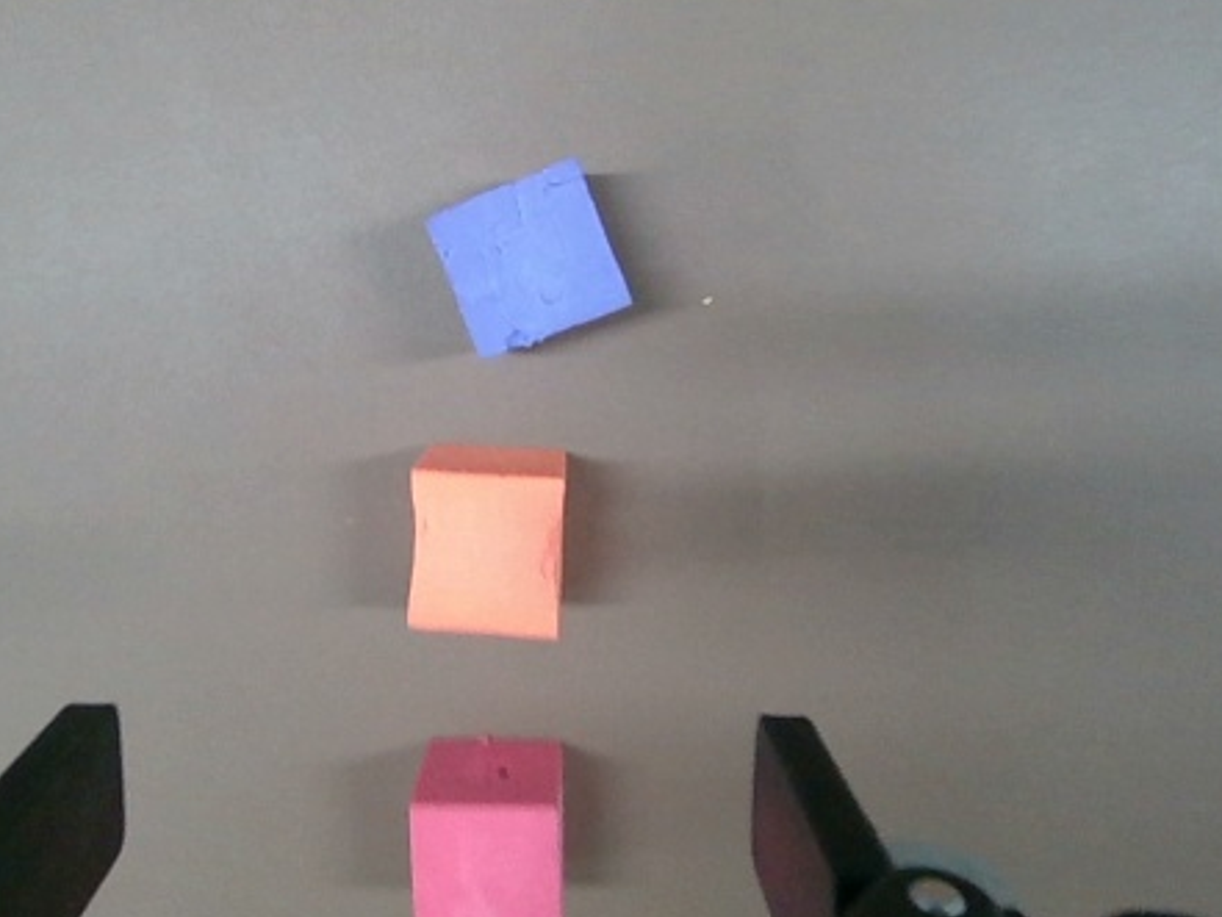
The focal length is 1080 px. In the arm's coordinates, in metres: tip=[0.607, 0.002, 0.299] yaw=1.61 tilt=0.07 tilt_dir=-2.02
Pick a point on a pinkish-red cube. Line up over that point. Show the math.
Pinkish-red cube: at (486, 840)
Going straight down, the gripper lands at: (522, 497)
Offset right in the picture ~ -0.018 m
Offset up in the picture ~ -0.138 m
Picture right, in the arm's axes = (cos(yaw), sin(yaw)) = (cos(1.61), sin(1.61)) = (-0.039, 0.999)
Picture up, in the arm's axes = (-sin(yaw), cos(yaw)) = (-0.999, -0.039)
Move = offset right * picture right + offset up * picture up = -0.018 * (-0.039, 0.999) + (-0.138) * (-0.999, -0.039) = (0.139, -0.013) m
Goal = tip + move = (0.607, 0.002) + (0.139, -0.013) = (0.746, -0.011) m
Distance to move = sqrt(0.139**2 + (-0.013)**2) = 0.140 m
Lined up to begin with (within 0.02 m)? 0.140 >= 0.02, so no
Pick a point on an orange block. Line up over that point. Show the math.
Orange block: at (486, 544)
Going straight down, the gripper lands at: (522, 497)
Offset right in the picture ~ -0.014 m
Offset up in the picture ~ -0.017 m
Picture right, in the arm's axes = (cos(yaw), sin(yaw)) = (cos(1.61), sin(1.61)) = (-0.039, 0.999)
Picture up, in the arm's axes = (-sin(yaw), cos(yaw)) = (-0.999, -0.039)
Move = offset right * picture right + offset up * picture up = -0.014 * (-0.039, 0.999) + (-0.017) * (-0.999, -0.039) = (0.018, -0.013) m
Goal = tip + move = (0.607, 0.002) + (0.018, -0.013) = (0.625, -0.011) m
Distance to move = sqrt(0.018**2 + (-0.013)**2) = 0.022 m
Lined up to begin with (within 0.02 m)? 0.022 >= 0.02, so no
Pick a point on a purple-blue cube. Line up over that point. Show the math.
Purple-blue cube: at (533, 256)
Going straight down, the gripper lands at: (522, 497)
Offset right in the picture ~ 0.007 m
Offset up in the picture ~ 0.091 m
Picture right, in the arm's axes = (cos(yaw), sin(yaw)) = (cos(1.61), sin(1.61)) = (-0.039, 0.999)
Picture up, in the arm's axes = (-sin(yaw), cos(yaw)) = (-0.999, -0.039)
Move = offset right * picture right + offset up * picture up = 0.007 * (-0.039, 0.999) + 0.091 * (-0.999, -0.039) = (-0.091, 0.003) m
Goal = tip + move = (0.607, 0.002) + (-0.091, 0.003) = (0.516, 0.005) m
Distance to move = sqrt((-0.091)**2 + 0.003**2) = 0.091 m
Lined up to begin with (within 0.02 m)? 0.091 >= 0.02, so no
